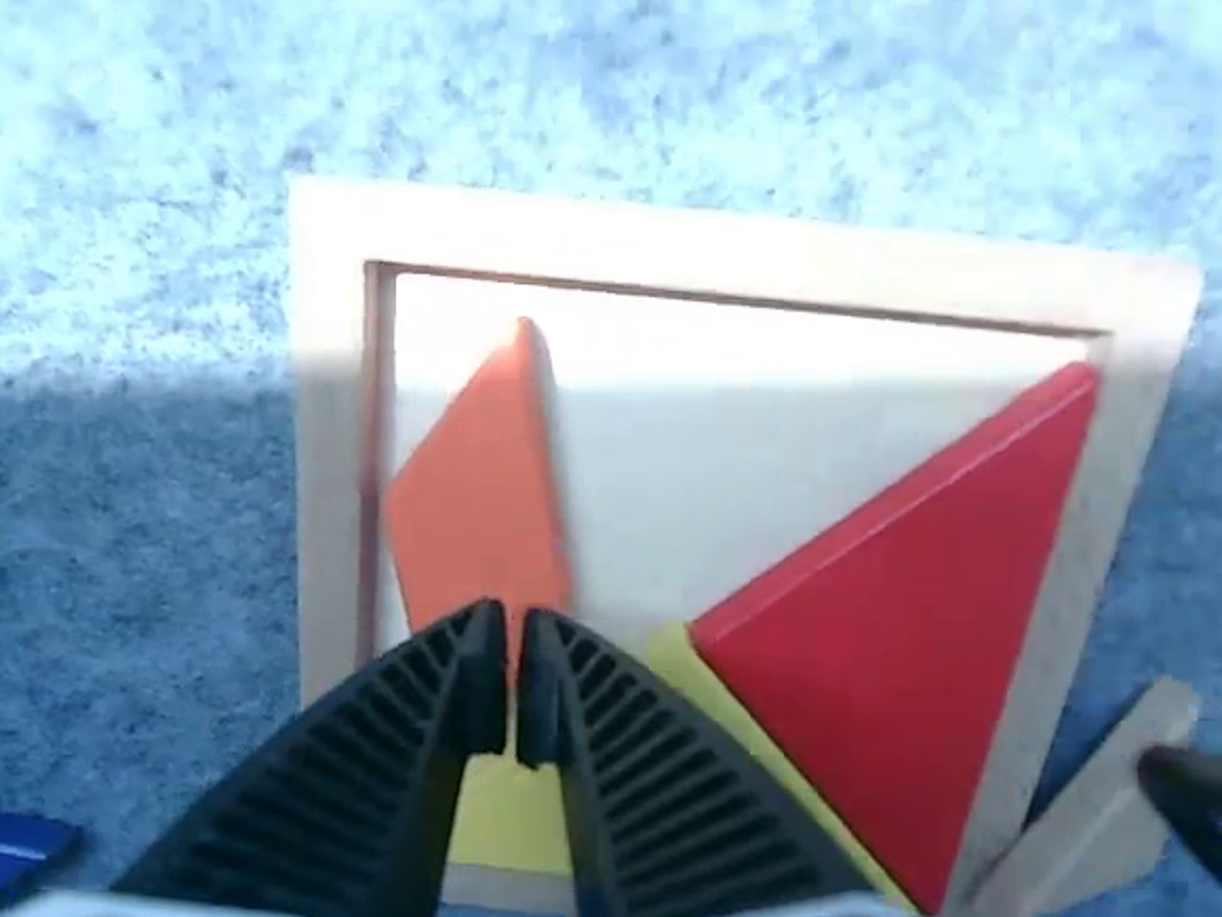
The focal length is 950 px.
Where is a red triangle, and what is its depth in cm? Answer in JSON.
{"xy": [917, 620], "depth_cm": 14.3}
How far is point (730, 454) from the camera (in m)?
0.144
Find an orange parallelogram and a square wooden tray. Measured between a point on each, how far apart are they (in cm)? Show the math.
Orange parallelogram: at (481, 498), depth ≈ 14.4 cm
Square wooden tray: at (327, 454), depth ≈ 14.3 cm
Difference across the image ≈ 2.4 cm
Depth difference = 14.4 − 14.3 = 0.1 cm
Distance = √(difference across the image² + depth difference²) = √(2.4² + 0.1²) = 2.4 cm
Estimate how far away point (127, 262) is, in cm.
14.1
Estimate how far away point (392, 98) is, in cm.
13.1
